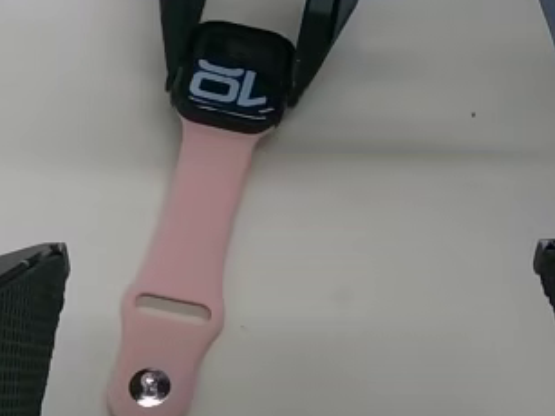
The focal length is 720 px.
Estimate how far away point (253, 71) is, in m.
0.222
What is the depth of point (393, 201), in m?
0.209
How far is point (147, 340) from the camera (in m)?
0.182
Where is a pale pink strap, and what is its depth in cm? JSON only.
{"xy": [161, 351], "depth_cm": 18.1}
